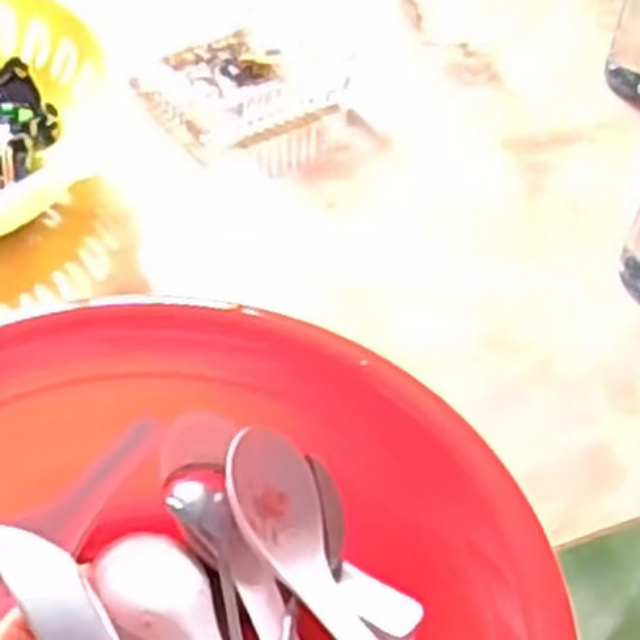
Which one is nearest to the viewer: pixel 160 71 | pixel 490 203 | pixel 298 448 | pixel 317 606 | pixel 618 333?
pixel 317 606

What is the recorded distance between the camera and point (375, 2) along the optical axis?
2.667 feet

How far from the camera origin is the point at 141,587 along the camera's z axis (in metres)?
0.430

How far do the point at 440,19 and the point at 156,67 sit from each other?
229mm

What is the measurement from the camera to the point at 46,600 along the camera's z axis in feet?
0.866

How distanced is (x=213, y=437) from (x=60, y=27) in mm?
329

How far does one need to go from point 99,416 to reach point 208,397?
0.159ft

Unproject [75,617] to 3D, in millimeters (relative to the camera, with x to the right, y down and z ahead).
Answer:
(-63, 77, 269)

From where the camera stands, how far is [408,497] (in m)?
0.432

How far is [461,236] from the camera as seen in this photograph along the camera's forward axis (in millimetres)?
643

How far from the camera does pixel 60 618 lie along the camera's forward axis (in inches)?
10.41

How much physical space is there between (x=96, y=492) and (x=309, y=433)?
0.098 meters

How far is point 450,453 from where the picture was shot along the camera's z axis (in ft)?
1.368

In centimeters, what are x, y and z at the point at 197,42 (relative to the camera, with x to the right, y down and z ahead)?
(-8.4, -19.1, 74.2)

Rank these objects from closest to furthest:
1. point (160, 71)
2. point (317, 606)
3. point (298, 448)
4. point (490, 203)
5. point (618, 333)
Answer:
point (317, 606) → point (298, 448) → point (618, 333) → point (490, 203) → point (160, 71)

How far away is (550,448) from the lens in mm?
529

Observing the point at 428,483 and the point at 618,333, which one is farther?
the point at 618,333

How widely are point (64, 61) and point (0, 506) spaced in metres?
0.324

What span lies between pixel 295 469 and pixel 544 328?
0.193 metres

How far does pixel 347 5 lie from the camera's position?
809 mm

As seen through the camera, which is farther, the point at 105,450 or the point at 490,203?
the point at 490,203

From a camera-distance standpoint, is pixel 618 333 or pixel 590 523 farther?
pixel 618 333

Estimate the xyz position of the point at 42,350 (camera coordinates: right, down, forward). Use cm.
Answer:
(-11.6, 1.3, 44.6)
